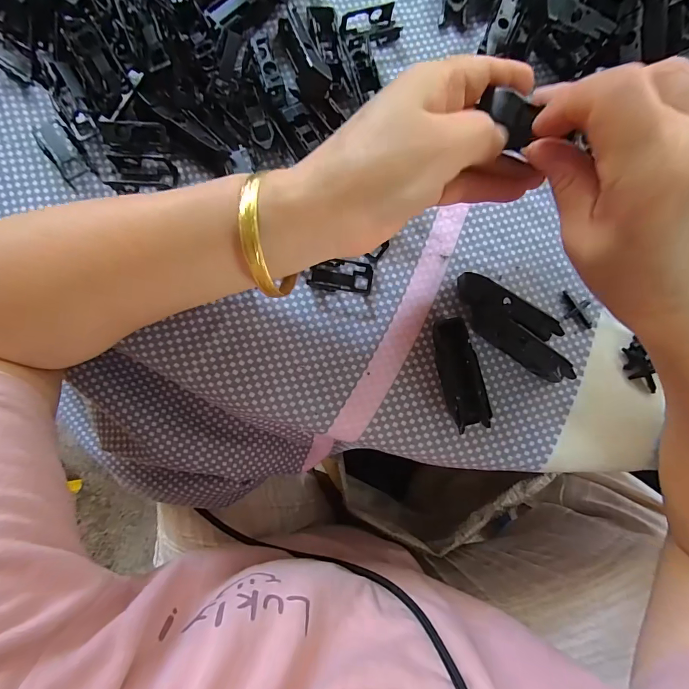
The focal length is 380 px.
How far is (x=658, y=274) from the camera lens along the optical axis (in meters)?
0.149

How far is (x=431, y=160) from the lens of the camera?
0.150m

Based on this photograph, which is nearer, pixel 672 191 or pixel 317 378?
pixel 672 191

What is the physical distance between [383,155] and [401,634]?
10.28 inches

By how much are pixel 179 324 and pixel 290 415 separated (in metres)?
0.087

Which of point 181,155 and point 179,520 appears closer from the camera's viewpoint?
point 181,155

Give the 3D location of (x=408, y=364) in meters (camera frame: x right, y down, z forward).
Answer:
(0.040, 0.012, 0.237)

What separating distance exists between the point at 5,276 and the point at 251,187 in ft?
0.375

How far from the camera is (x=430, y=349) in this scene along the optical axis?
23.8 cm

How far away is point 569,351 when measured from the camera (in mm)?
244

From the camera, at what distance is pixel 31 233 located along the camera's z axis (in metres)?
0.162

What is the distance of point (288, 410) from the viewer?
0.228 meters

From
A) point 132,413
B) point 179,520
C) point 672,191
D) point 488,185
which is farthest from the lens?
point 179,520

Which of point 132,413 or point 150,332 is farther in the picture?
point 132,413

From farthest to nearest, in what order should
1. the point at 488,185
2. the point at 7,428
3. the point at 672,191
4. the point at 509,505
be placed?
the point at 509,505
the point at 488,185
the point at 7,428
the point at 672,191

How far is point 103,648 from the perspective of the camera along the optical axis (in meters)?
0.144

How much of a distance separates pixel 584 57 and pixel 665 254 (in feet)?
0.633

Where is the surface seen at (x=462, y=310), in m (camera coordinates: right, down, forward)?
(0.075, -0.021, 0.242)

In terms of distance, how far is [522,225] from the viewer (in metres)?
0.251

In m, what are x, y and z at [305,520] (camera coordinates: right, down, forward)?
(-0.042, 0.191, 0.413)

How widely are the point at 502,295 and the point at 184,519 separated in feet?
1.063

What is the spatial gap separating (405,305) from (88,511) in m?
1.081

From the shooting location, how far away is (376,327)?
239 mm
